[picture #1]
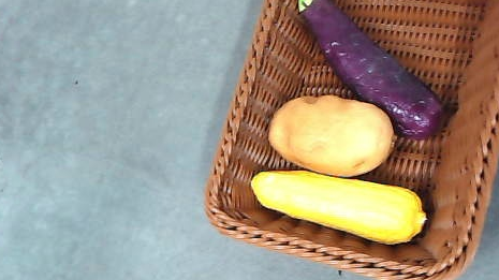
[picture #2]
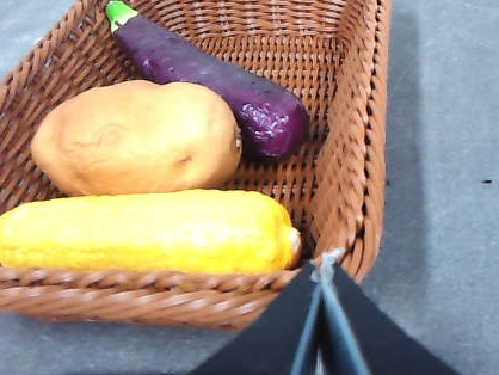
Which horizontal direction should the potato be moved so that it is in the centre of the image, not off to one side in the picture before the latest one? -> Left.
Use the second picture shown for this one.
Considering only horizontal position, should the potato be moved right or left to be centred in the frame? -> Right.
